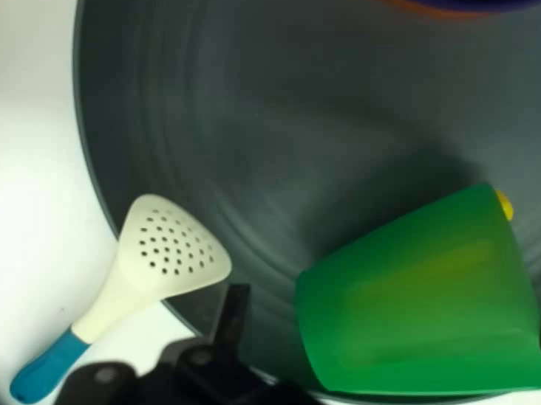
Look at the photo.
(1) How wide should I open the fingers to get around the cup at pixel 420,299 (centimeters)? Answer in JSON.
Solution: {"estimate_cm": 8}
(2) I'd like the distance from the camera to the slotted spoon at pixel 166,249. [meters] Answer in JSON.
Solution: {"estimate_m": 0.19}
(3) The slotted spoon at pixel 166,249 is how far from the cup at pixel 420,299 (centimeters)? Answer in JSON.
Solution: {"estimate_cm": 9}
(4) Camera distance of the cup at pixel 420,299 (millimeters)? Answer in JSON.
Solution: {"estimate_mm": 187}
